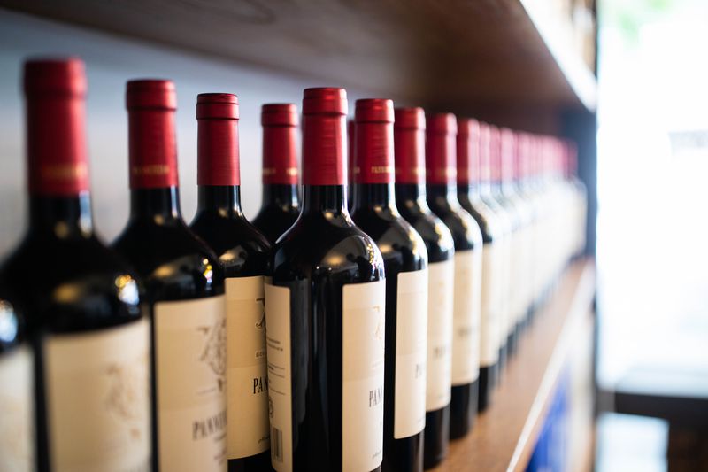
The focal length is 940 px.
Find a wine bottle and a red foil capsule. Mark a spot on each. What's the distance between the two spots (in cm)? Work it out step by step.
Wine bottle: pixel (436, 275), depth ~ 74.4 cm
Red foil capsule: pixel (56, 127), depth ~ 50.6 cm
Offset in the image plane ~ 24.3 cm
Depth offset = 74.4 - 50.6 = 23.8 cm
Straight-line distance = sqrt(offset in the image plane**2 + depth offset**2) = sqrt(24.3**2 + 23.8**2) = 34.0 cm
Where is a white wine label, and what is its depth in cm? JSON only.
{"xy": [363, 375], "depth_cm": 64.7}
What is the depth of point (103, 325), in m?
0.520
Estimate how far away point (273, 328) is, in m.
0.645
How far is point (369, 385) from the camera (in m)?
0.650
